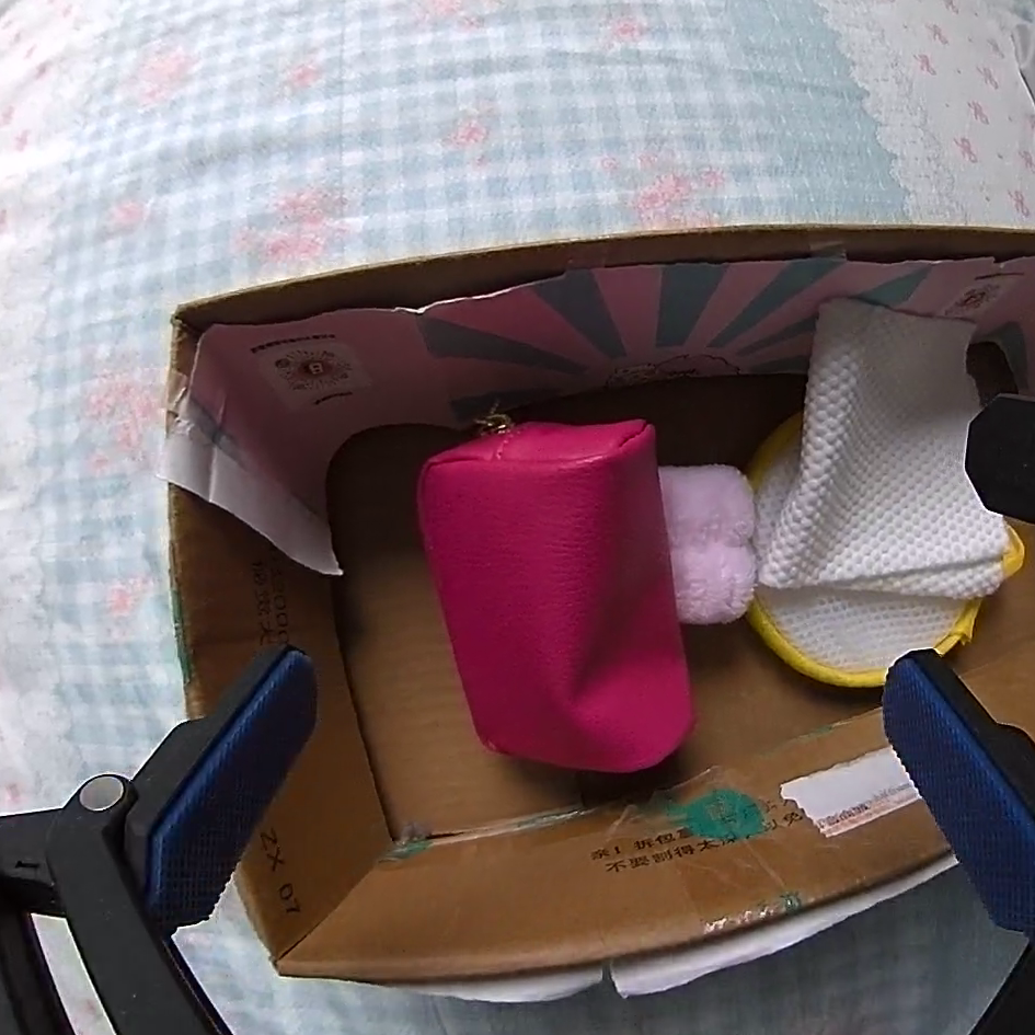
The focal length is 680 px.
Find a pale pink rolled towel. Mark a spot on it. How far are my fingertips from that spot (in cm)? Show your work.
Where the fingertips would meet: at (603, 635), depth ≈ 13.1 cm
Pale pink rolled towel: at (712, 547), depth ≈ 20.8 cm
Ahead = object depth - fingertip depth = 20.8 - 13.1 = 7.7 cm
Right of the fingertips ≈ 3.4 cm
Down from the fingertips ≈ -0.8 cm
Straight-line distance = sqrt(ahead^2 + right^2 + down^2) = sqrt(7.7^2 + 3.4^2 + (-0.8)^2) = 8.5 cm
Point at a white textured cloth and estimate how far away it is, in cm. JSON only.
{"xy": [885, 479], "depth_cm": 23.0}
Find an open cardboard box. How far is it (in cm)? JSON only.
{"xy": [559, 869], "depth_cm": 16.6}
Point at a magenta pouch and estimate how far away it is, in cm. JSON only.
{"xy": [559, 594], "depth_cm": 17.9}
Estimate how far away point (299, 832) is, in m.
0.148
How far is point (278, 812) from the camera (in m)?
0.143
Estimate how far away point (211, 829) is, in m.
0.073
